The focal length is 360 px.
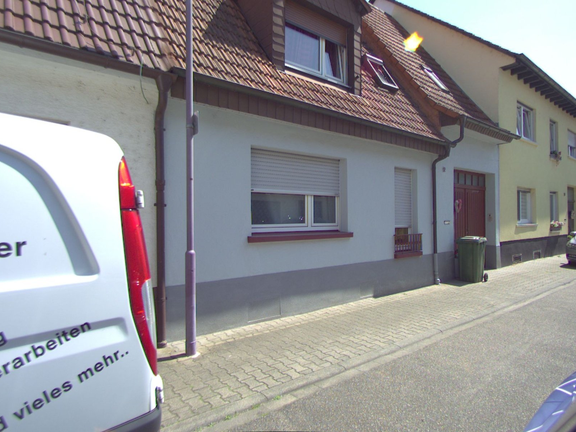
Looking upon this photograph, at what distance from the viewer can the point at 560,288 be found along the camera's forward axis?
801cm

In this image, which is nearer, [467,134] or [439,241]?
[439,241]

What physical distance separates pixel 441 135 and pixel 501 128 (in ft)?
8.53

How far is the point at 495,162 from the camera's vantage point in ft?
35.8

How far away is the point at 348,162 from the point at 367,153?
1.89 feet

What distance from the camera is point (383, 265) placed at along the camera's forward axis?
7.24 meters

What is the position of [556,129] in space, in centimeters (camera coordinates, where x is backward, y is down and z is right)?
(-1531, -350, 1131)

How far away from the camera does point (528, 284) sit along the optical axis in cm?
843

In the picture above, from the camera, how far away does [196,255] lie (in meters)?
4.71

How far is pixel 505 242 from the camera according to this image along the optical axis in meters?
11.4

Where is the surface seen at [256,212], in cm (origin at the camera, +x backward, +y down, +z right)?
(-559, -5, -50)

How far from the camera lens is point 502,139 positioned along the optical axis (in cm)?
1065

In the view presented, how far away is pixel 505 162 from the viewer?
1133 centimetres

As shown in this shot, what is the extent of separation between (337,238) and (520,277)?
6038 mm

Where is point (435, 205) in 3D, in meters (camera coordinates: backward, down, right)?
(-8.54, -0.24, 3.48)

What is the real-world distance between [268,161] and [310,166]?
0.91 meters

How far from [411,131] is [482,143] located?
4327 millimetres

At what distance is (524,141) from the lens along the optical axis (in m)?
12.3

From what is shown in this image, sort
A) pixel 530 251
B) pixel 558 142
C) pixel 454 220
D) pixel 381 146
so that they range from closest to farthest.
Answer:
1. pixel 381 146
2. pixel 454 220
3. pixel 530 251
4. pixel 558 142

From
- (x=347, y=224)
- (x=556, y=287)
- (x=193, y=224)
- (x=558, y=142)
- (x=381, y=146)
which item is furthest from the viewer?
(x=558, y=142)

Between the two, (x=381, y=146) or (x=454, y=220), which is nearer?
(x=381, y=146)

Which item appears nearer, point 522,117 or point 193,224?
point 193,224

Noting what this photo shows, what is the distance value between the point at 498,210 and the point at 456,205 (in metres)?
2.12
